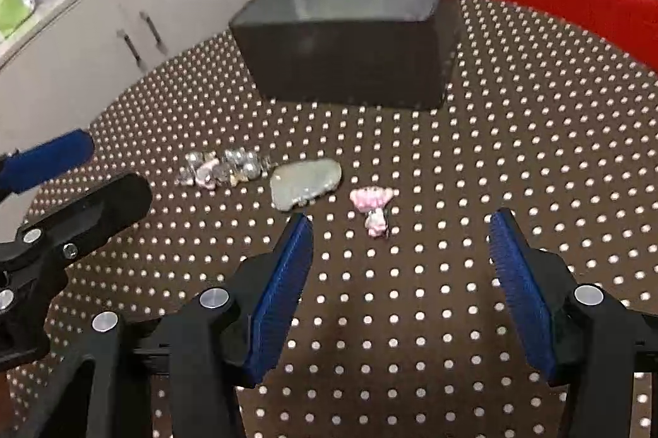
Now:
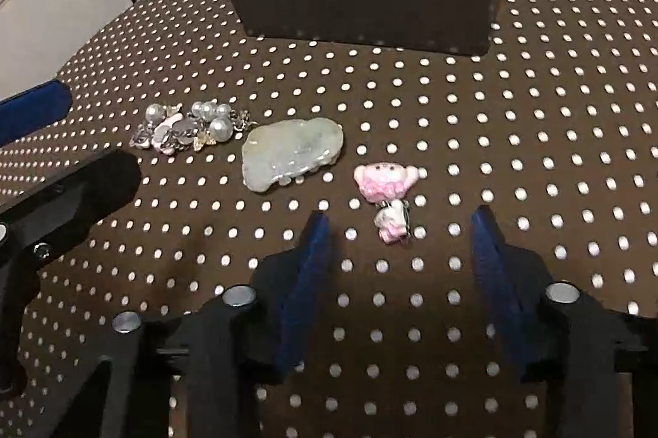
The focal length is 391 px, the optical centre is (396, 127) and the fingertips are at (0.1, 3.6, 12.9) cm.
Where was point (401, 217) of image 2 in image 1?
[382, 219]
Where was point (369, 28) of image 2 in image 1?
[354, 91]
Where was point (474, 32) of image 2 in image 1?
[430, 93]
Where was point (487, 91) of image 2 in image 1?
[441, 135]
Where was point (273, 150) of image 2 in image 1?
[293, 182]
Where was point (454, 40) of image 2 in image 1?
[416, 99]
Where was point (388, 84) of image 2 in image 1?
[371, 133]
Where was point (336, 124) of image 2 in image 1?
[336, 163]
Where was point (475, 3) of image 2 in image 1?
[429, 73]
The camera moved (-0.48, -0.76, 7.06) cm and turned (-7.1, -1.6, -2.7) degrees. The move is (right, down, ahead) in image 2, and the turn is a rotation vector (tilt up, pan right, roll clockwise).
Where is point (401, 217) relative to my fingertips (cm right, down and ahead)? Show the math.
Same point in image 1: (382, 219)
Lens distortion: small
Without the rotation = (382, 219) rotated by (7.1, 1.6, 2.7) degrees = (390, 169)
Disparity in y = 169 − 217 = -48 px
Pixels from centre = 169 − 127 = 42 px
Depth = (focal length × move down − pixels from centre × move ahead) / disparity = (391 × (-0.76) − 42 × 7.06) / (-48) = (-297.16 − 296.52) / (-48) = -593.68 / (-48) = 12.4 cm
Right of the camera = (x − centre x) × depth / focal length = (401 − 396) × 12.4 / 391 = 0.2 cm
Down from the camera = (y − centre y) × depth / focal length = (217 − 127) × 12.4 / 391 = 2.9 cm
Offset = (right, down, depth) − fingertips = (0.2, 2.9, 12.4) − (0.1, 3.6, 12.9) = (0.1, -0.7, -0.5) cm
If I closed now, would that point be between the fingertips? yes
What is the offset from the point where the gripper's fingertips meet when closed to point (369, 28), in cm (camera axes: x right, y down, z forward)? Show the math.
Same point in image 1: (354, 91)
Lens distortion: too large to triangulate
Depth ≈ 18.6 cm
Right of the camera ≈ -1.3 cm
Down from the camera ≈ -4.9 cm
Offset = (right, down, depth) − fingertips = (-1.3, -4.9, 18.6) − (0.1, 3.6, 12.9) = (-1.4, -8.5, 5.7) cm
If I closed now, would that point be between the fingertips? no
